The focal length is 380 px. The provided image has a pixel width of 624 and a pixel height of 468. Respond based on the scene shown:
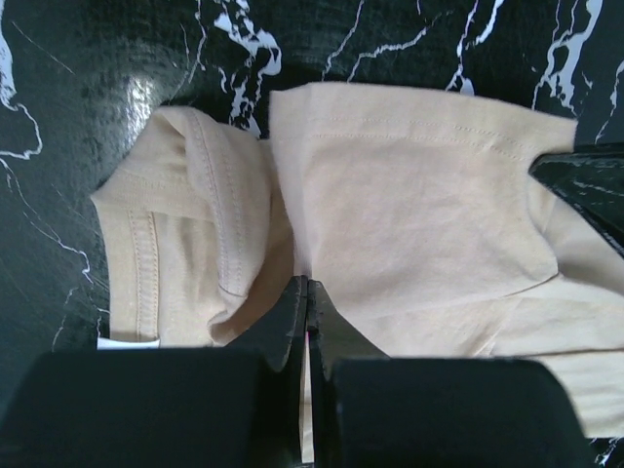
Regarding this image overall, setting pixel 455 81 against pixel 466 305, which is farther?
pixel 466 305

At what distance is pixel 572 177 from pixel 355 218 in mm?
102

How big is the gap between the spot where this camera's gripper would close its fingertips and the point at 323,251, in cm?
4.5

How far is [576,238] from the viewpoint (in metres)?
0.228

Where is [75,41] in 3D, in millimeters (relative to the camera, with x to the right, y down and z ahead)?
(-91, -75, 144)

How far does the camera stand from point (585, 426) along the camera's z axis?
14.14 inches

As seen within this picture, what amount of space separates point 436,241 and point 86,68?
0.180 metres

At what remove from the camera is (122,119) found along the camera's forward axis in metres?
0.160

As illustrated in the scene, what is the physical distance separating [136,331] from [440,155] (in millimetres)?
183

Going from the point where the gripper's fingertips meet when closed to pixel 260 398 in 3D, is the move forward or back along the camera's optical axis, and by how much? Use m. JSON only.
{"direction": "back", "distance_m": 0.109}

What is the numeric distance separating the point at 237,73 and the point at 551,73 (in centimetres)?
15.9

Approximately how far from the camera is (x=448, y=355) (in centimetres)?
26.2

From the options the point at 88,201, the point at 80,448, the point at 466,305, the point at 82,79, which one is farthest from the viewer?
the point at 466,305

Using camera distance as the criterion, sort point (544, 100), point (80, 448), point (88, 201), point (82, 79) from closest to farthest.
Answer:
point (80, 448)
point (82, 79)
point (88, 201)
point (544, 100)

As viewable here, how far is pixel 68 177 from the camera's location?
165mm

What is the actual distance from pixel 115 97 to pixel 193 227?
64 mm

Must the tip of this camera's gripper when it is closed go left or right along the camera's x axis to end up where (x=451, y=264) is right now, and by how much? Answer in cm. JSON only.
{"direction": "right", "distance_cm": 8.0}

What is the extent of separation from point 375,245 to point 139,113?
0.416 feet

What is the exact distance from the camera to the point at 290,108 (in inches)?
6.52

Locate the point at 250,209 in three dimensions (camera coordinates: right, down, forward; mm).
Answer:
(-26, -12, 157)

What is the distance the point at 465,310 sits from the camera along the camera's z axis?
246 millimetres

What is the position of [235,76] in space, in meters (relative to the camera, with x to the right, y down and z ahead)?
(-0.033, -0.069, 0.162)

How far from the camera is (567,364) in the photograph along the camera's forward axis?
30.5cm

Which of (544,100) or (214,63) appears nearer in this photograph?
(214,63)

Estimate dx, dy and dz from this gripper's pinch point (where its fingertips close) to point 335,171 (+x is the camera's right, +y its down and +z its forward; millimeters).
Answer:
(12, -50, 28)

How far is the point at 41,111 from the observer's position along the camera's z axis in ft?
0.498

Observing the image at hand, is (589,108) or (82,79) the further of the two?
(589,108)
